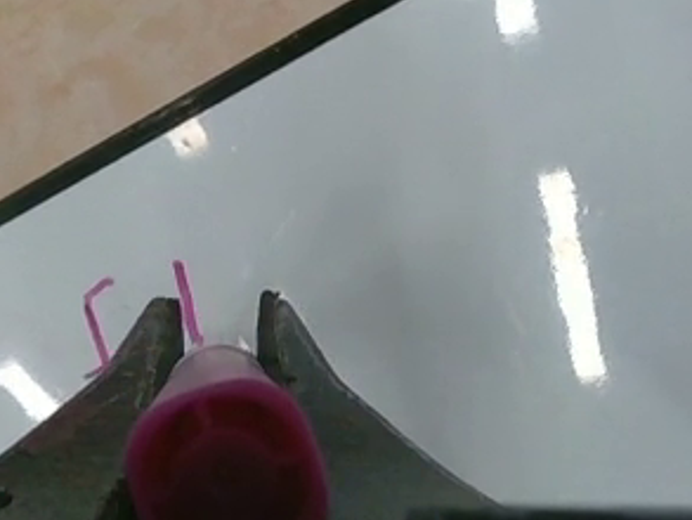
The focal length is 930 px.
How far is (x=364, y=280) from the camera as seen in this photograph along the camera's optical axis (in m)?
0.220

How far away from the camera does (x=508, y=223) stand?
21.2 cm

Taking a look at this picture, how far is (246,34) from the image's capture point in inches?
18.28

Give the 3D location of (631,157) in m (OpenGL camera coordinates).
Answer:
(0.061, 0.023, -0.206)

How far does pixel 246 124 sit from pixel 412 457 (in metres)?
0.136

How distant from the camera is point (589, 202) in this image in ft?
0.685

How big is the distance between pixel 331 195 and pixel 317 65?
30 millimetres

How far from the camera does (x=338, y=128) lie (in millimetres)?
212

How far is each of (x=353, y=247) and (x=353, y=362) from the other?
29 millimetres

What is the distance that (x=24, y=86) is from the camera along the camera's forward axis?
0.500 metres

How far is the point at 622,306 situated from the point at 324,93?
0.267 feet

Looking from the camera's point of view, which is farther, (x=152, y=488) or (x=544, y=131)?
(x=544, y=131)

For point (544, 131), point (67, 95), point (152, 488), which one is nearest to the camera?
point (152, 488)

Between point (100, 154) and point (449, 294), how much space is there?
0.293ft

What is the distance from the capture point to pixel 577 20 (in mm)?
200

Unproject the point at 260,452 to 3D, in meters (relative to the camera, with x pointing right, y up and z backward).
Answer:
(-0.007, -0.015, -0.073)

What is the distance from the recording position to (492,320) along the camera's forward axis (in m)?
0.218

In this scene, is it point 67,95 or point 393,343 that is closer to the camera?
point 393,343

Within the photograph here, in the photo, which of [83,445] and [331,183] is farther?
[331,183]

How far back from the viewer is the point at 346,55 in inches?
8.17

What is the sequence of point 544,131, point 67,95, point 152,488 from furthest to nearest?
point 67,95
point 544,131
point 152,488

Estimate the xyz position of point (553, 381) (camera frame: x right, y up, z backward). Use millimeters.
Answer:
(47, -27, -219)

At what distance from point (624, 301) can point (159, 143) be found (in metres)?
0.112
